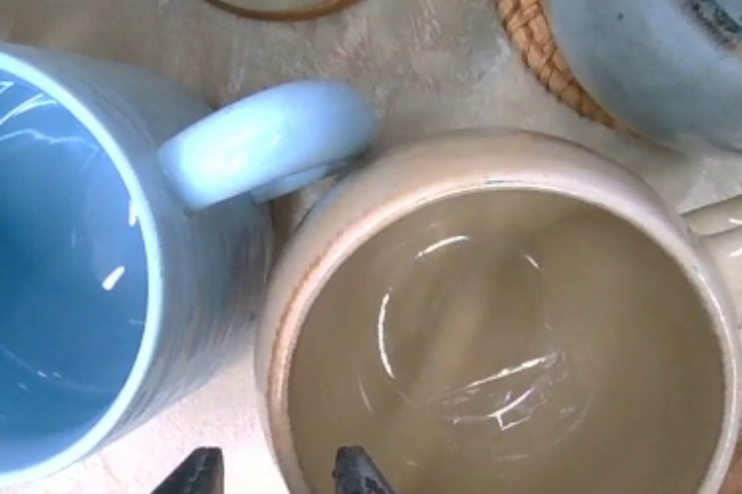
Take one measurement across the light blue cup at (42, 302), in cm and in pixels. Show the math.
Real size ~ 8.8 cm
Edge pixels: (22, 481), (71, 56)
Apparent size = sqrt((71 - 22)**2 + (481 - 56)**2) = 428 px
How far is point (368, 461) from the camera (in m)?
0.134
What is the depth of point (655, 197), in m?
0.140
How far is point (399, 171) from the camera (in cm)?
14.3
